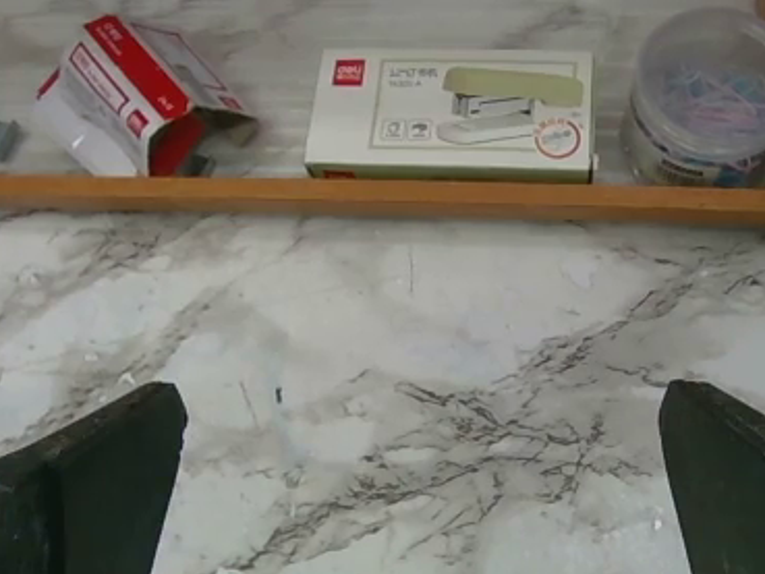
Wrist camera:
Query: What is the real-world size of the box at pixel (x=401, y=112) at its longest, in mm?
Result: Around 108 mm long.
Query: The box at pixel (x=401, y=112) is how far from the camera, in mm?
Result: About 319 mm from the camera.
